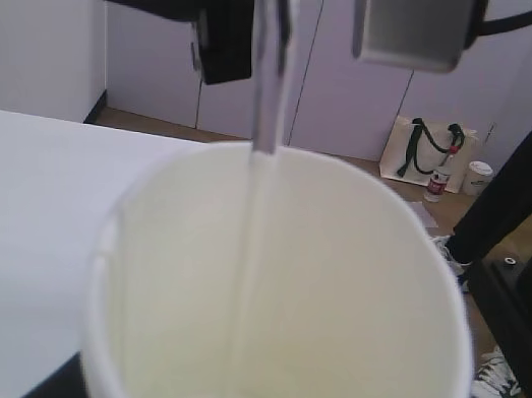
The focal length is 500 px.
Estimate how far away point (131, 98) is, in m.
2.035
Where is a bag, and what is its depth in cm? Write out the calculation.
Pixel: (416, 147)
Edges: (386, 143), (469, 161)
Size in pixels = √((469 − 386)² + (161 − 143)²) = 85 px
Actual size ≈ 33.3 cm
Distance from the camera = focal length × actual size ÷ size in pixels = 500 × 33.3 ÷ 85 = 195.9 cm
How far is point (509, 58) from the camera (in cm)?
187.9
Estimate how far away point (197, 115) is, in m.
2.044
